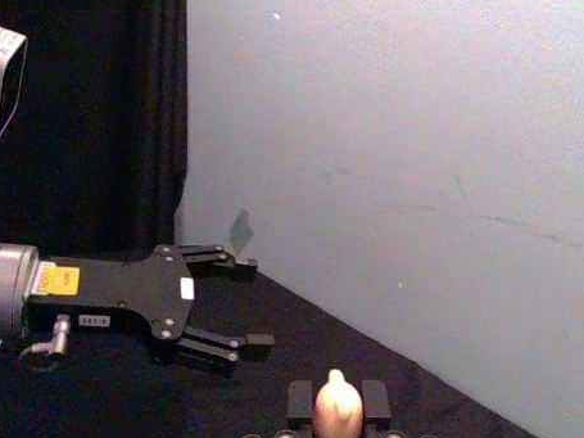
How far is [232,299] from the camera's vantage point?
668 millimetres

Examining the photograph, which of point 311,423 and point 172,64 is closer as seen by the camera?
point 311,423

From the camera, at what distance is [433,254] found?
523mm

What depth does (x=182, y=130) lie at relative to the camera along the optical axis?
93.6 centimetres

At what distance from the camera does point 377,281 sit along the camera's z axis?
588mm

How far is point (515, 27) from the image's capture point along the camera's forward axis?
438mm

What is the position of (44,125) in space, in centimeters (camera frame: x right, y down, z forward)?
(-40.6, -15.4, 84.9)

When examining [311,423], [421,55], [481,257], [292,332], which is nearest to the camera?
[311,423]

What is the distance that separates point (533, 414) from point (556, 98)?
0.919 ft

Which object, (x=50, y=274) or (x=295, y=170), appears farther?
(x=295, y=170)

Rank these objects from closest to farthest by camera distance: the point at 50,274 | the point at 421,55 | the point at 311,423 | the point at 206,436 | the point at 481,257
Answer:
the point at 311,423
the point at 50,274
the point at 206,436
the point at 481,257
the point at 421,55

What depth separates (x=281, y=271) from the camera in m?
0.738

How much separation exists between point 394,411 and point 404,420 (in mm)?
16

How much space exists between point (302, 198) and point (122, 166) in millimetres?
408

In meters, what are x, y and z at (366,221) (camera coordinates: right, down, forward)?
(0.089, 0.003, 0.597)

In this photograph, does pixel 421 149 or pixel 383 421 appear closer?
pixel 383 421

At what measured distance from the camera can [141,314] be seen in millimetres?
308

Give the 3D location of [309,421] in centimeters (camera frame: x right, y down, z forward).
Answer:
(0.5, 5.8, 14.1)

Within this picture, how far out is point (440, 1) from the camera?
1.630 ft

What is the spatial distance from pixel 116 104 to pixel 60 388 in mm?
591

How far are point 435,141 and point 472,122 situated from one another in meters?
0.046

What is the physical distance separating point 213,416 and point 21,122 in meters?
0.637

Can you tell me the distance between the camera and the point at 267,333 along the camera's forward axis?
22.93 inches
